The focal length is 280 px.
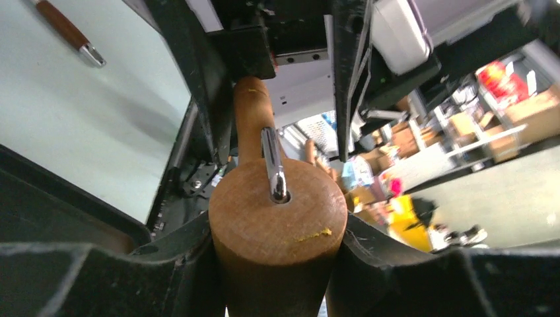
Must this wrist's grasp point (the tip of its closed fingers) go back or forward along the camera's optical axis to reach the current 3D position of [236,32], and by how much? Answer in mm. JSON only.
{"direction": "forward", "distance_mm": 41}

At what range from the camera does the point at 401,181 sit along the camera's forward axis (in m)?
4.178

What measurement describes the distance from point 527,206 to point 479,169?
0.678 m

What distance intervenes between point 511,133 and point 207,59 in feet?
15.272

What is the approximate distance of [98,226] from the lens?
378mm

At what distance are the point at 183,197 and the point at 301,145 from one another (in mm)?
554

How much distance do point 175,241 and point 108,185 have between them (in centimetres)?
38.2

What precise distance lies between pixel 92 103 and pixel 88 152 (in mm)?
86

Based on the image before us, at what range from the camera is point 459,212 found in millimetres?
3882

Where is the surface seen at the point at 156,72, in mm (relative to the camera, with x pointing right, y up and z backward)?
(-256, 177, -574)

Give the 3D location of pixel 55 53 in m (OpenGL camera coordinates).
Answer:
(-0.340, 0.160, -0.422)

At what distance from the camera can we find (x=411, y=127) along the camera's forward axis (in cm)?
433.0

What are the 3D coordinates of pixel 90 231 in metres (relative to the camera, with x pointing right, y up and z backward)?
(-0.250, -0.095, -0.368)

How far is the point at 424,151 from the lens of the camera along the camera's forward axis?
13.542ft

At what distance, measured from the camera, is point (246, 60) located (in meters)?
0.212

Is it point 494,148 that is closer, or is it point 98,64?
point 98,64

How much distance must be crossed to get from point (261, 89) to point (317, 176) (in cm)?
13.6

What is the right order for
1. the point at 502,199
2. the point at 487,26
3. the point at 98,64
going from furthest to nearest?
the point at 502,199 > the point at 487,26 > the point at 98,64

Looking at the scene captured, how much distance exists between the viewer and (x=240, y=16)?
190mm

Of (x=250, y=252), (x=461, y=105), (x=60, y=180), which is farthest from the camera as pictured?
(x=461, y=105)

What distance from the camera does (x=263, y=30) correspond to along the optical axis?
18.9 cm

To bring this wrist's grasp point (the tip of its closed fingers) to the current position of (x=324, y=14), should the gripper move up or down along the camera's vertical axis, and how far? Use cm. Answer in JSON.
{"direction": "up", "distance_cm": 11.0}

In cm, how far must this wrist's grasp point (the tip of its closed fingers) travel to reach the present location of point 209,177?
42.9

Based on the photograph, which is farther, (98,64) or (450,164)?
(450,164)

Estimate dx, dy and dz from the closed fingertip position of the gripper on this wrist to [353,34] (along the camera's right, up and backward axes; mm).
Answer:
(42, 87, -7)

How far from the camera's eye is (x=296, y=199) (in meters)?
0.085
